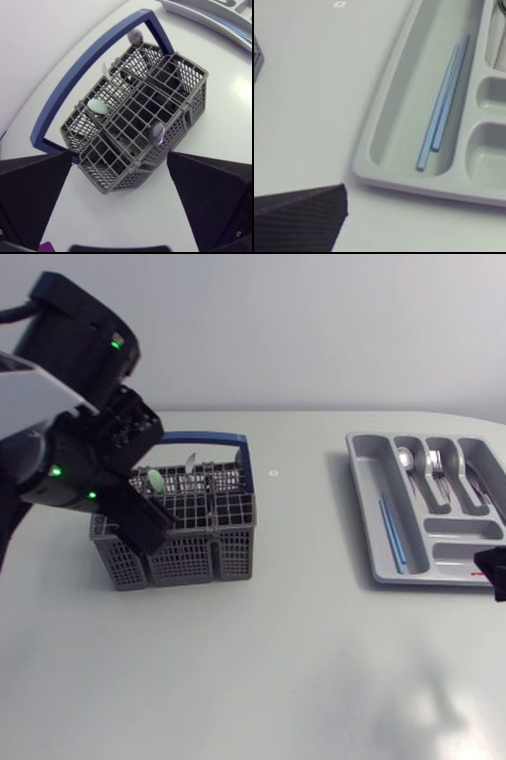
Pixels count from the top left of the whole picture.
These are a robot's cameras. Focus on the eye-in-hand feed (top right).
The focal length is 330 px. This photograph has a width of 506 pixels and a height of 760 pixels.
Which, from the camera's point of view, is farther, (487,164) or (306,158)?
(306,158)

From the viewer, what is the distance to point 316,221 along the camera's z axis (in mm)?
88

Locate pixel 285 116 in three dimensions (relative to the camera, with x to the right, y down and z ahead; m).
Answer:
(-0.109, -0.010, 0.374)

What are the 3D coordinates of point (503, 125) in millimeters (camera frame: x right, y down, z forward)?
(104, 0, 269)

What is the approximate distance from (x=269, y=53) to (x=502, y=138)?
13.38 inches

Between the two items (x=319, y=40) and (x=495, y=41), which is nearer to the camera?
(x=495, y=41)

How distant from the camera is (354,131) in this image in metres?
0.343

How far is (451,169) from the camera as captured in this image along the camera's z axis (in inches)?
10.14

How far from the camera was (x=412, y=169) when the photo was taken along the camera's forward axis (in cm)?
30.1

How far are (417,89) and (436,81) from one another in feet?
0.080

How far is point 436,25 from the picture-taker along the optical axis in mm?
425

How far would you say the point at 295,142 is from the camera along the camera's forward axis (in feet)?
1.143

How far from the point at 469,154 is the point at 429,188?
0.052 m

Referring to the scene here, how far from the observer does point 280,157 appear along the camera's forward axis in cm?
33.9

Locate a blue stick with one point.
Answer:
[442,106]

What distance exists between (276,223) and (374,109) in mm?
237

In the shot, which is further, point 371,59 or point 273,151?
point 371,59

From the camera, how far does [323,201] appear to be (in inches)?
3.61
